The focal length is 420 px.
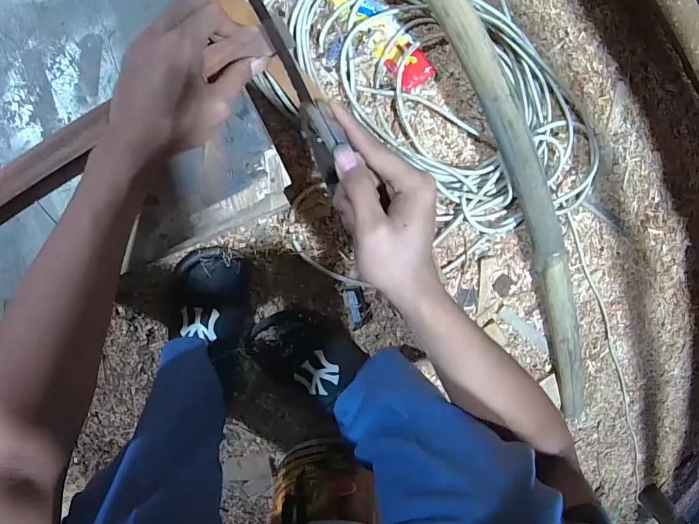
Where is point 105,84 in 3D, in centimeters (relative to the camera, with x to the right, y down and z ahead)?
(-20.0, -15.2, 29.1)

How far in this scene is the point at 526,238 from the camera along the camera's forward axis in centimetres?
58.8

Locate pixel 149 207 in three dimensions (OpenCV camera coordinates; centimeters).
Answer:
(-16.7, -4.5, 32.4)

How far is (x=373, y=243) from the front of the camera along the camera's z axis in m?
0.291

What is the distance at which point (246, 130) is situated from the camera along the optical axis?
33.2 cm

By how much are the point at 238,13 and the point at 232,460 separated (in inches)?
27.60

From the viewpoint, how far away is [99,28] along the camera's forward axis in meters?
0.277

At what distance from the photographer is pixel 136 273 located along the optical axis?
0.541m

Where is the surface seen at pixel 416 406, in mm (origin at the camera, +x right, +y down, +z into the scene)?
(72, 143, 405)

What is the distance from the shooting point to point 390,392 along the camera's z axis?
467 millimetres

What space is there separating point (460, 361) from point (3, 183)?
1.369ft

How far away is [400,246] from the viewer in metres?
0.295

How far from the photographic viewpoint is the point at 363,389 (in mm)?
527

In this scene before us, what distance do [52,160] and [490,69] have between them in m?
0.458

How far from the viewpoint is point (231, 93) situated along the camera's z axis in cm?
28.2

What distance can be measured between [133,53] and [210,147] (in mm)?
103

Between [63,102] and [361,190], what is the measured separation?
26.5 cm

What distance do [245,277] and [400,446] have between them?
1.002 feet
